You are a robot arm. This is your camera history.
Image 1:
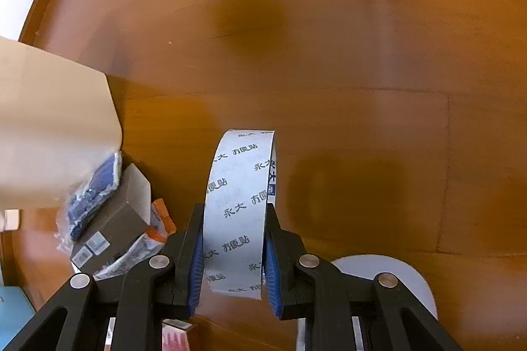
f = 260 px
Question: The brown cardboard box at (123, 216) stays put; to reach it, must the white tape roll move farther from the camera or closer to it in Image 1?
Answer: farther

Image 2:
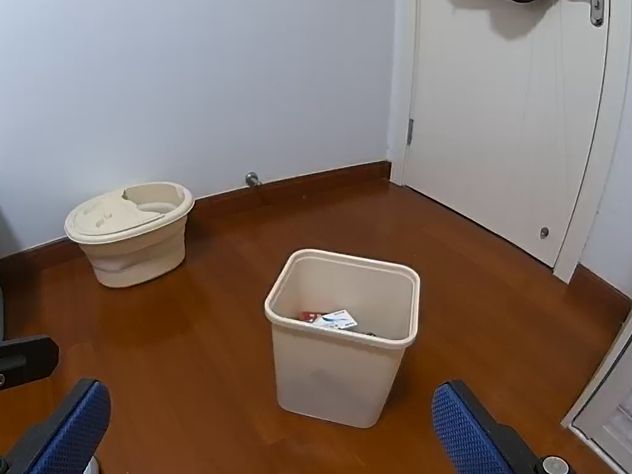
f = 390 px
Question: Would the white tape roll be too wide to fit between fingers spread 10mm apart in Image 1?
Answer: yep

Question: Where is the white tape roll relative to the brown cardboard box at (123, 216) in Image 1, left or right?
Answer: right

